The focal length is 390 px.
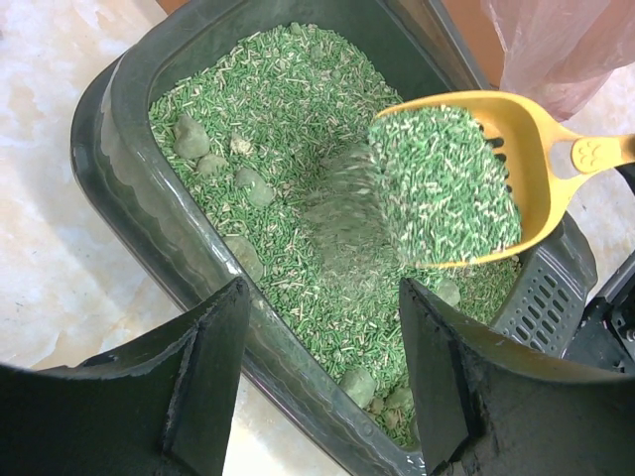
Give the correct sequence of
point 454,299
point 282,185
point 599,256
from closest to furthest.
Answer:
point 282,185 < point 454,299 < point 599,256

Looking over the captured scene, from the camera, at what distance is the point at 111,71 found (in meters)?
0.199

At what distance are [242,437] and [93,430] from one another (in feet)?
0.777

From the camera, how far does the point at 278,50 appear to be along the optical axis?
0.982 ft

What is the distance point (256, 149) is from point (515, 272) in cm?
25.3

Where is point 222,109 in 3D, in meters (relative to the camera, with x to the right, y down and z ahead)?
(-0.073, -0.094, 0.282)

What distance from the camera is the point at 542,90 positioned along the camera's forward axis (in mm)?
328

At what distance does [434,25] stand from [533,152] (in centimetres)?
10.8

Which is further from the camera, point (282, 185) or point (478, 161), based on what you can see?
point (282, 185)

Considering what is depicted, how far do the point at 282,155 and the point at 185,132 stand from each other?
0.071 meters

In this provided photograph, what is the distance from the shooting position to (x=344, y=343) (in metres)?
0.266

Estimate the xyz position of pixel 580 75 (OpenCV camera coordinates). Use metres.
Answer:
(0.215, -0.135, 0.318)

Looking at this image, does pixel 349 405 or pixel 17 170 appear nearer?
pixel 349 405

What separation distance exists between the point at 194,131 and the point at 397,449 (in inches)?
8.96

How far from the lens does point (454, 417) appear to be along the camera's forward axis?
3.33 inches

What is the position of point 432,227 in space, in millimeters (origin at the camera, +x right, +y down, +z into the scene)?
(64, -6, 227)

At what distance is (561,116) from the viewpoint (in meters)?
0.372

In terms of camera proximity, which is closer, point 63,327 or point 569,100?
point 63,327

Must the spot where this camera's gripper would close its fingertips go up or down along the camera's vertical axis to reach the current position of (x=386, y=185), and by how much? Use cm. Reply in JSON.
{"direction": "up", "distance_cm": 5.0}

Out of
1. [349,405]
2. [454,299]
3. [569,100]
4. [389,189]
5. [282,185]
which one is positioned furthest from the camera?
[569,100]

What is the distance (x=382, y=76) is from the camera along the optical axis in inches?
13.01

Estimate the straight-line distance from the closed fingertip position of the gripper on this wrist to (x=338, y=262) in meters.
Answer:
0.131

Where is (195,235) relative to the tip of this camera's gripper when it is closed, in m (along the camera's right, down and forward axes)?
(-0.059, -0.021, 0.029)

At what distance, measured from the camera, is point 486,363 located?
71 millimetres

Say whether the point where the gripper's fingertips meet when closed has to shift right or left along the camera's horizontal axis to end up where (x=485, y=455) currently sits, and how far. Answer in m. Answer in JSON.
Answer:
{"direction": "right", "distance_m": 0.029}

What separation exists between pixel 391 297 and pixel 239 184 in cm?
13.7

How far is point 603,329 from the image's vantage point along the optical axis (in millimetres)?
415
